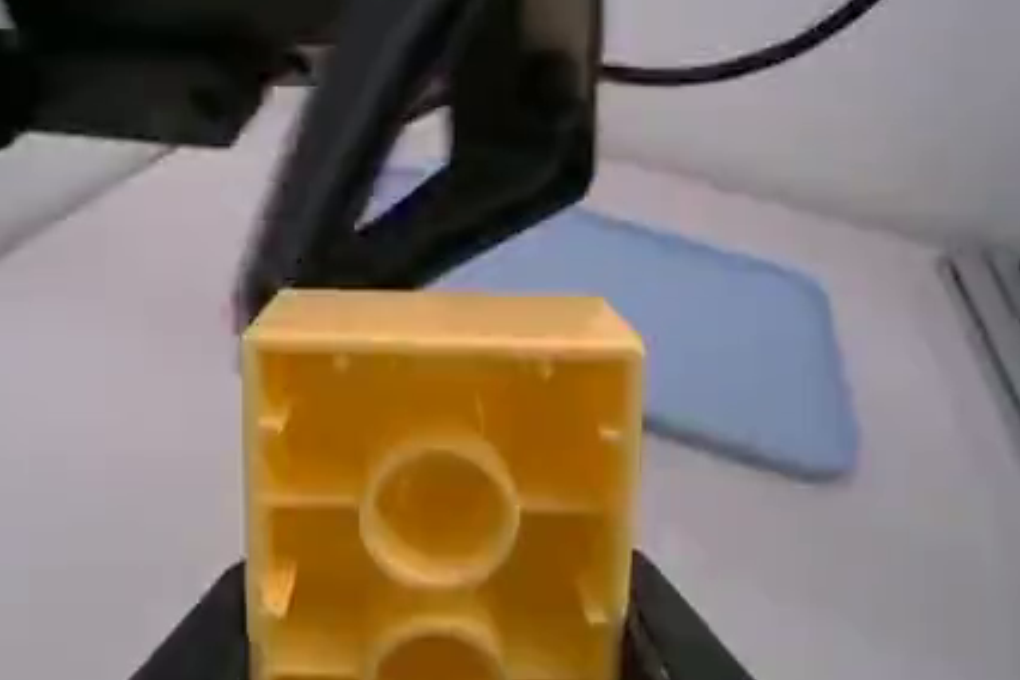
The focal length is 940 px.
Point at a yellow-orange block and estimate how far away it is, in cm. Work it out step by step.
Pixel: (446, 439)
Edge pixels: (250, 562), (628, 562)
Span in pixels = 628 − 250 = 378 px
Physical span ≈ 3.1 cm
Depth = focal length × physical span ÷ span in pixels = 940 × 3.1 ÷ 378 = 7.7 cm
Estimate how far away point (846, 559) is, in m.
0.502
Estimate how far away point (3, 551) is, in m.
0.412
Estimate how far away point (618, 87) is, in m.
0.960
